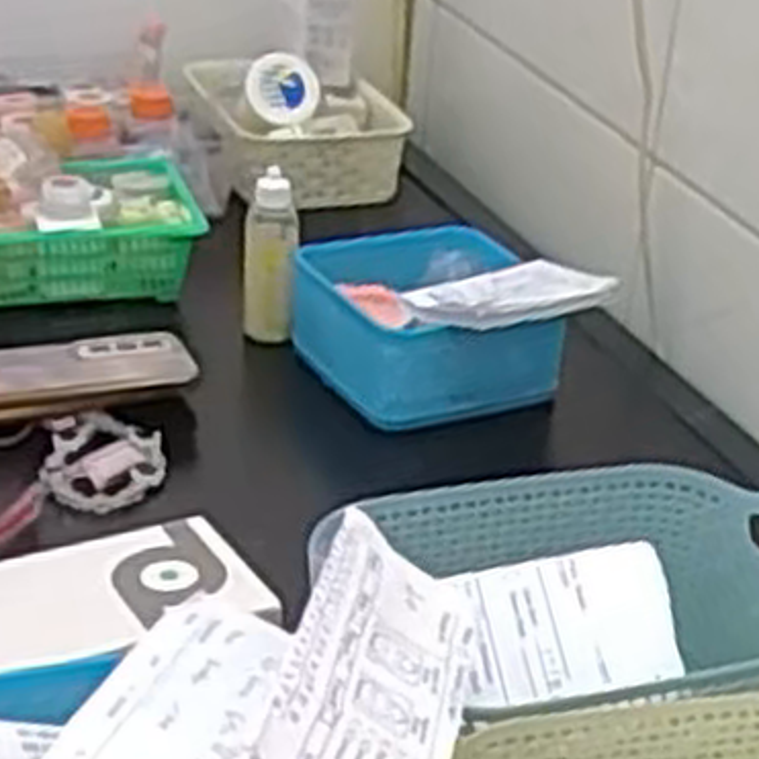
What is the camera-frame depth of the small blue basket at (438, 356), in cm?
94.9
